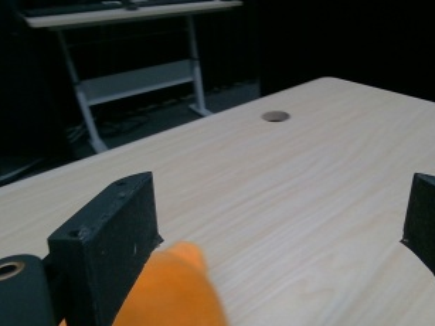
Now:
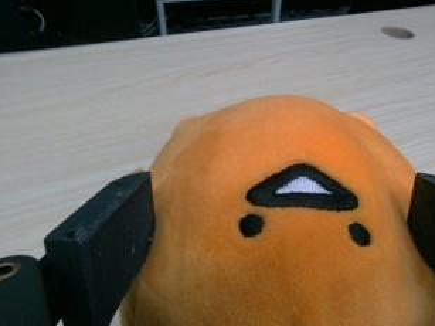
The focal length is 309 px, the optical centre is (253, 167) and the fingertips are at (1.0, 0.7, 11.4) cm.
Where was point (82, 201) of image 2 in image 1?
out of view
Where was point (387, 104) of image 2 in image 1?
[262, 193]
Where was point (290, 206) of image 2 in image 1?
out of view
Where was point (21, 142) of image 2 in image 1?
out of view
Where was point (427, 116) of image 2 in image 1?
[295, 197]
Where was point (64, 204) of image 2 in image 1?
out of view
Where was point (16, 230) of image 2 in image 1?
out of view
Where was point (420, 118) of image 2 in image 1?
[288, 200]
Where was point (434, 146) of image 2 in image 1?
[299, 227]
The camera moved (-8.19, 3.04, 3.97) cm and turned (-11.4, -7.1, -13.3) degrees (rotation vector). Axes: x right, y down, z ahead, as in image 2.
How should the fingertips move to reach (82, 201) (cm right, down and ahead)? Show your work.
In image 1: out of view, so can't triangulate
Depth by eye ≈ 20.2 cm
Right of the camera = (x - centre x) × depth / focal length = (82 - 253) × 20.2 / 309 = -11.2 cm
Down from the camera = (y - centre y) × depth / focal length = (201 - 167) × 20.2 / 309 = 2.2 cm
Offset = (right, down, depth) - fingertips = (-11.2, 2.2, 20.2) - (1.0, 0.7, 11.4) = (-12.2, 1.5, 8.8) cm
Would the fingertips close on that exact spot? no
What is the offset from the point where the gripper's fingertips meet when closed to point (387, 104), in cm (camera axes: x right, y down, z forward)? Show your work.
In image 1: (262, 193)
Lens distortion: small
Without the rotation = (262, 193) rotated by (11.4, 7.1, 13.3) degrees = (301, 138)
Parallax in x = 301 - 387 = -86 px
Pixels from centre = 301 - 253 = 48 px
Depth = (focal length × move right - pixels from centre × move ahead) / parallax = (309 × (-8.19) - 48 × 3.97) / (-86) = (-2530.71 - 190.56) / (-86) = -2721.27 / (-86) = 31.6 cm
Right of the camera = (x - centre x) × depth / focal length = (387 - 253) × 31.6 / 309 = 13.7 cm
Down from the camera = (y - centre y) × depth / focal length = (104 - 167) × 31.6 / 309 = -6.4 cm
Offset = (right, down, depth) - fingertips = (13.7, -6.4, 31.6) - (1.0, 0.7, 11.4) = (12.7, -7.1, 20.2) cm
Would the fingertips close on that exact spot? no
